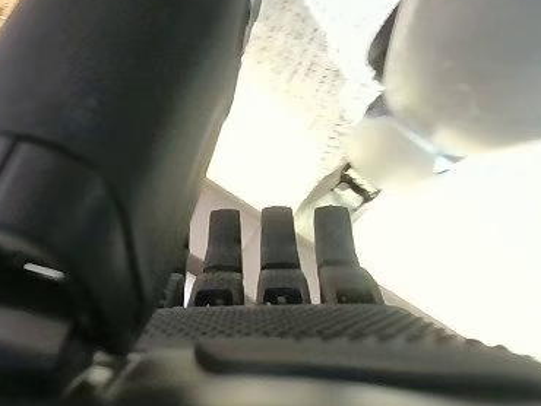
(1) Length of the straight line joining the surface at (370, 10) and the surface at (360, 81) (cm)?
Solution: 9.7
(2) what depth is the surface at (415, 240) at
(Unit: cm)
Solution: 71.2
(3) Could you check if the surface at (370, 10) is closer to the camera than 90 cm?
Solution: Yep
